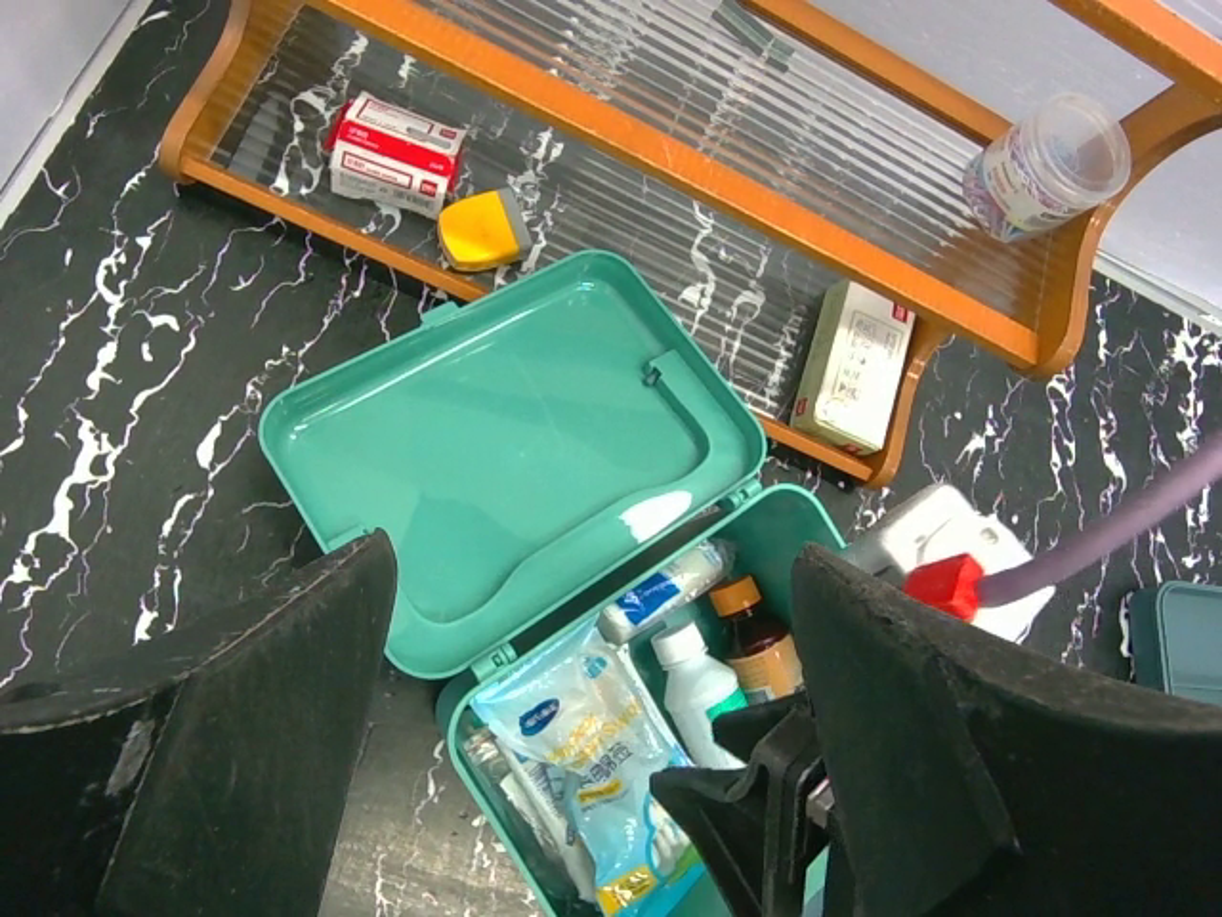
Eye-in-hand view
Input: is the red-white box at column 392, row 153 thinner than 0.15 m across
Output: Yes.
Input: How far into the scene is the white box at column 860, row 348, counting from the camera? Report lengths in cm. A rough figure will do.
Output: Looks like 51 cm.
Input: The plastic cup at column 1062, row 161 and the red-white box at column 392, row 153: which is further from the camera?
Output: The red-white box is farther.
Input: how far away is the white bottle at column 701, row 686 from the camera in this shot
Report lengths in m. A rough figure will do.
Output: Looks like 0.43 m.
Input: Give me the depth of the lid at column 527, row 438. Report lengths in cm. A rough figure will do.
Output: Its depth is about 39 cm.
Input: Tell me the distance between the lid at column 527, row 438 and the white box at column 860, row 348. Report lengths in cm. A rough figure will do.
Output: I get 25 cm.
